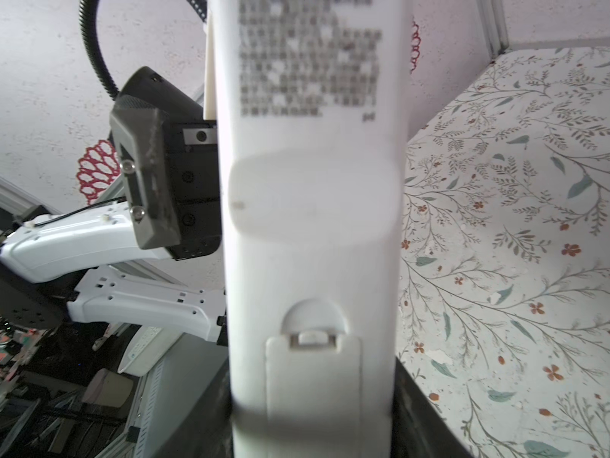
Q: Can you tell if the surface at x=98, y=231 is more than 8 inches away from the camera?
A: Yes
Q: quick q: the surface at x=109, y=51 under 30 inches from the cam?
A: Yes
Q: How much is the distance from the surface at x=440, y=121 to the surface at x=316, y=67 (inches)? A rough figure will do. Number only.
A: 25
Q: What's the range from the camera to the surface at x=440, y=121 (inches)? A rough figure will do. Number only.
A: 22
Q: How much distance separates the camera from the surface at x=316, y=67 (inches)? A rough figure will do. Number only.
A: 2
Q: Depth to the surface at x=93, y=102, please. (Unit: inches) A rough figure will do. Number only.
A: 20
